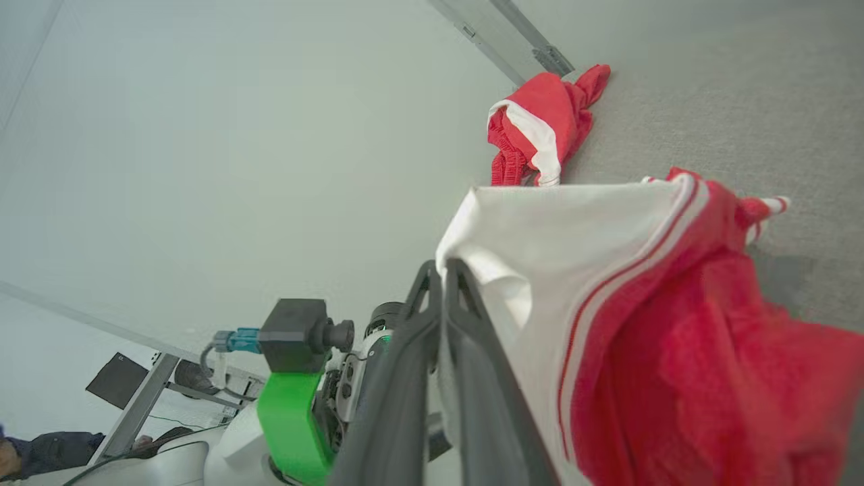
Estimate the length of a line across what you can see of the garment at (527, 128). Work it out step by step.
True span: about 14.2 cm
Edges: (488, 132), (592, 123)
Span in pixels = sqrt((592 - 488)^2 + (132 - 123)^2) = 104 px
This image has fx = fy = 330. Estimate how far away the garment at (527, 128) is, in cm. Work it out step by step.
Distance = focal length * true span / span in pixels = 330 * 14.2 / 104 = 45.1 cm
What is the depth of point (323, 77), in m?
0.575
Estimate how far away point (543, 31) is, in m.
0.905
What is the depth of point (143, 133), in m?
0.527
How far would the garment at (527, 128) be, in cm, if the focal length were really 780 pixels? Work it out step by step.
Distance = focal length * true span / span in pixels = 780 * 14.2 / 104 = 106.5 cm
